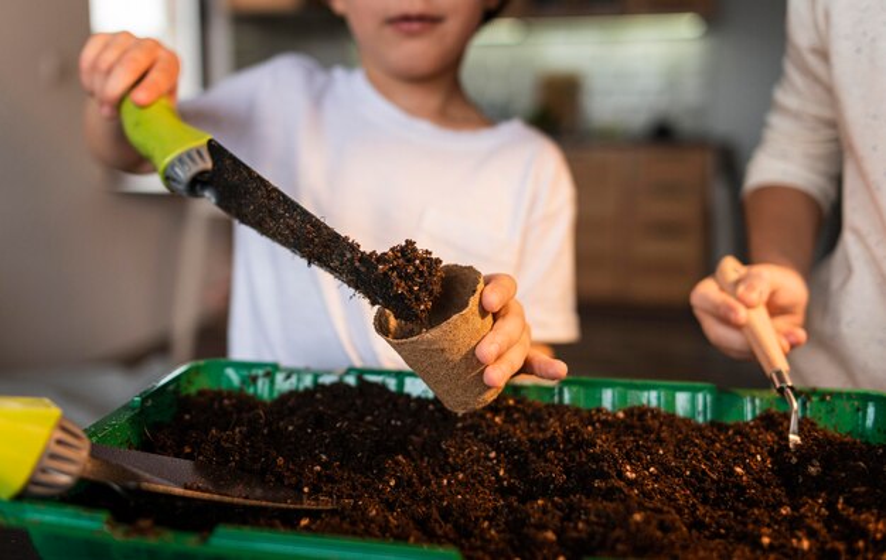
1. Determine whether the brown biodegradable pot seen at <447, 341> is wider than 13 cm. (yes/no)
No
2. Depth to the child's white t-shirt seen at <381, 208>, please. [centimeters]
I'd estimate 104.8 cm.
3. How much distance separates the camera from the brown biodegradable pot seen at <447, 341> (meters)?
Depth: 0.673 m.
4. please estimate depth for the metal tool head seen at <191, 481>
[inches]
It's 25.8 in away.
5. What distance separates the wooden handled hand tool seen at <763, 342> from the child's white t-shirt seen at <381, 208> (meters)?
Best guess: 0.388 m.
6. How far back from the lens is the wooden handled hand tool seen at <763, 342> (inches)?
It's roughly 30.7 in from the lens.
